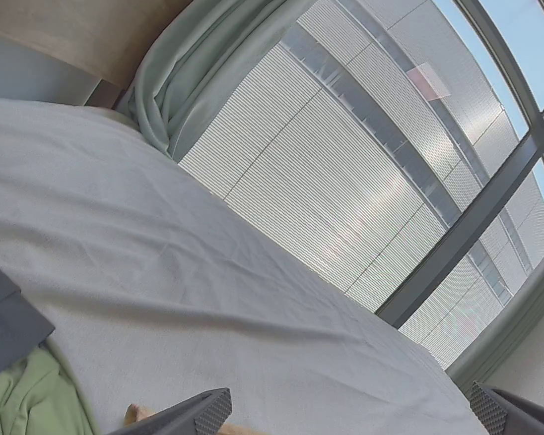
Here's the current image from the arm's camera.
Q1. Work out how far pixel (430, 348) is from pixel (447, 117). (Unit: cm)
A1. 136.6 cm.

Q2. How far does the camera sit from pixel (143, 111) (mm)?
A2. 822 mm.

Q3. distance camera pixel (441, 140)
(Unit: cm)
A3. 109.3 cm.

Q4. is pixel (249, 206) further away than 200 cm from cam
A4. No.

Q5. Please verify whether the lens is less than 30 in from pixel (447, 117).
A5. No.

